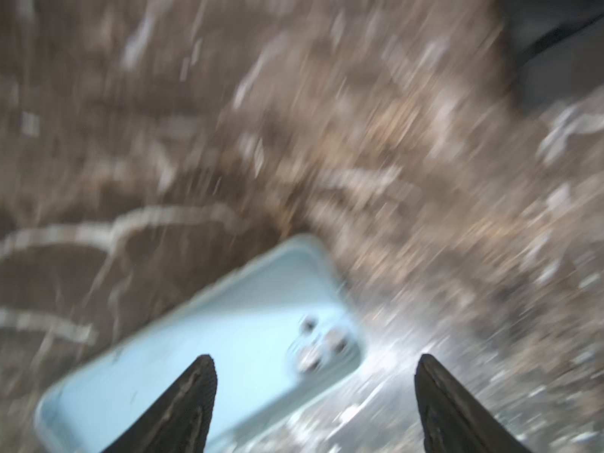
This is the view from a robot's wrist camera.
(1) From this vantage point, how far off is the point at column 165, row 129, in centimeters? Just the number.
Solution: 13.1
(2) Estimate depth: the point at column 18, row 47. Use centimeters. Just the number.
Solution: 12.3
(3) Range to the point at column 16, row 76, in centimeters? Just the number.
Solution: 12.4
